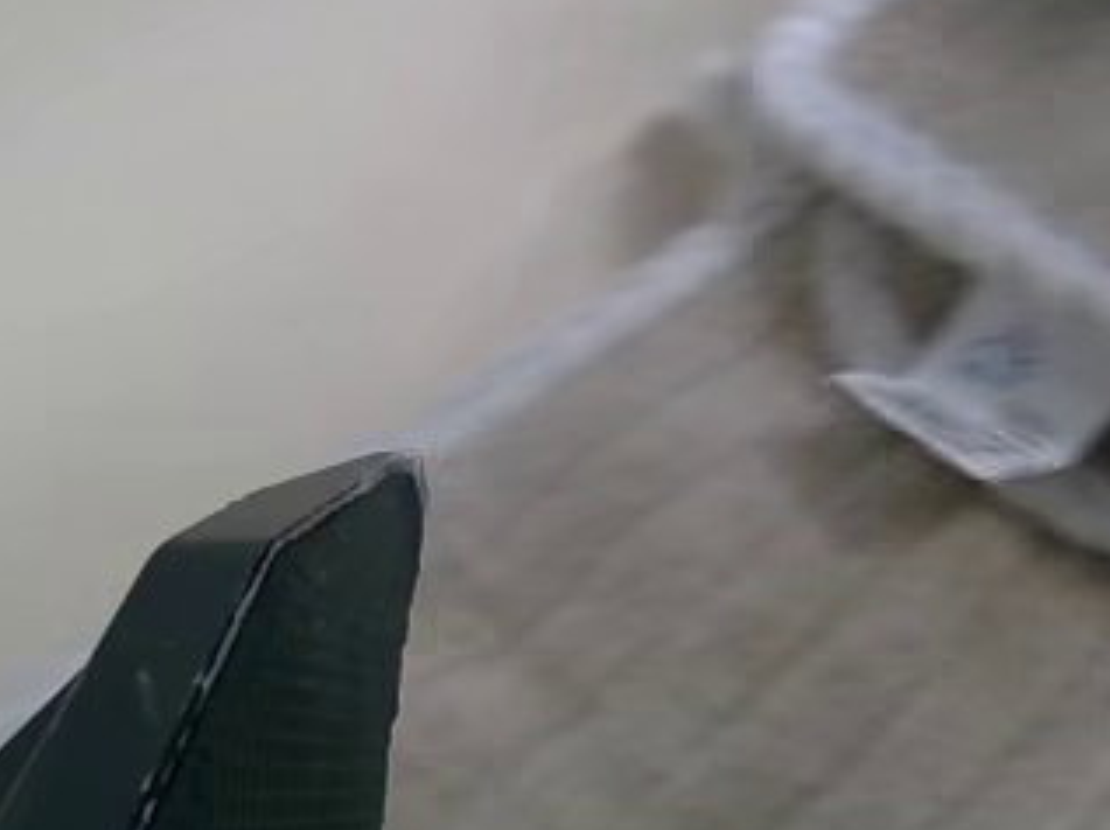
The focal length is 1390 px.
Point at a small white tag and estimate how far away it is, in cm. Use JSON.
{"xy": [1017, 383], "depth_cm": 17.4}
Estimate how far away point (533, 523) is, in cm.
16.7
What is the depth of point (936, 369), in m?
0.18
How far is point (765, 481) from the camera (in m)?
0.17
